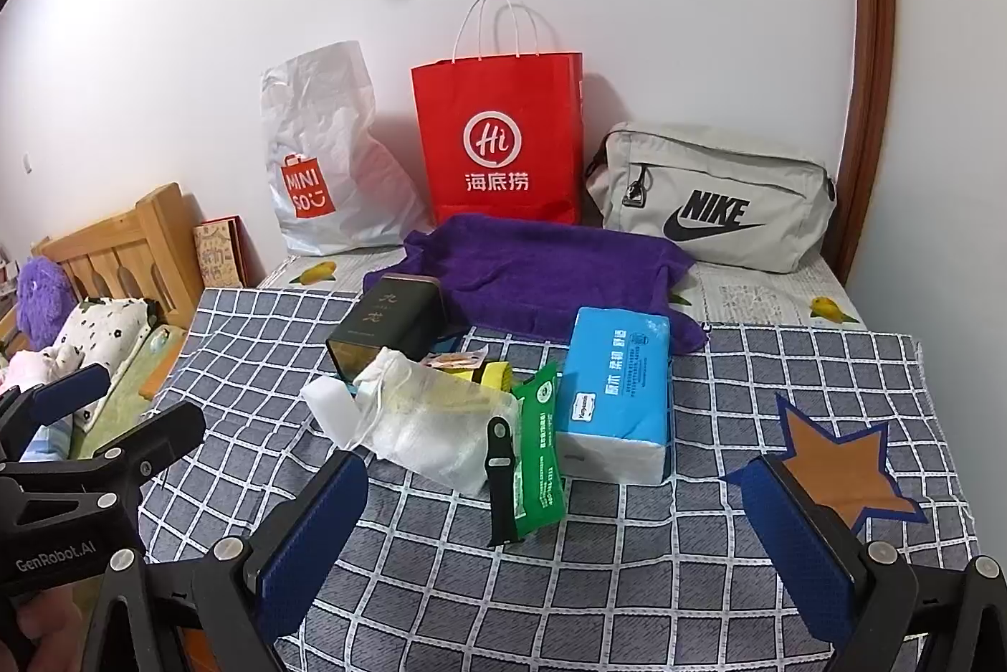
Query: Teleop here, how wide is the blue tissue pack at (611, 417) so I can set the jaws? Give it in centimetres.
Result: Maybe 8.5 centimetres.
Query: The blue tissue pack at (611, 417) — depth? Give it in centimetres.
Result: The camera is 31.5 centimetres from the blue tissue pack at (611, 417).
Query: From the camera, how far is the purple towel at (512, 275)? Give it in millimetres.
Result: The camera is 572 millimetres from the purple towel at (512, 275).
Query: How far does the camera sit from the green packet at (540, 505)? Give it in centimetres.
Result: Roughly 27.6 centimetres from the viewpoint.
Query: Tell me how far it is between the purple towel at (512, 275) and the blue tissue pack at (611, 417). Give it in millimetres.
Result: The distance is about 305 millimetres.
